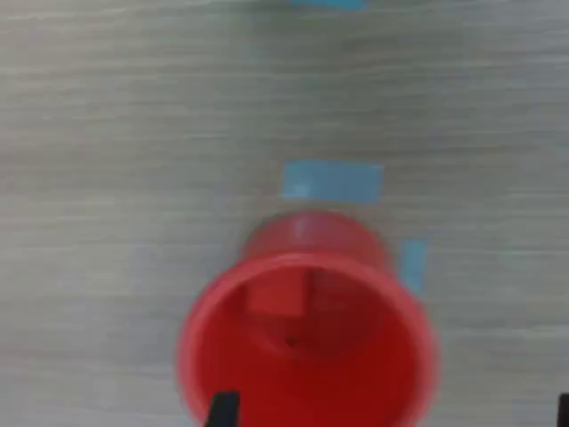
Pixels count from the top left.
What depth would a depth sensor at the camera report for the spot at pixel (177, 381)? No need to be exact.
29 cm

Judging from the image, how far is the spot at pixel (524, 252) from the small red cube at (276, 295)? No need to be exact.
12 cm

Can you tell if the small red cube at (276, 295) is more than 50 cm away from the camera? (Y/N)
N

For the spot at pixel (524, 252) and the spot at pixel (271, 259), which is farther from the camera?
the spot at pixel (524, 252)

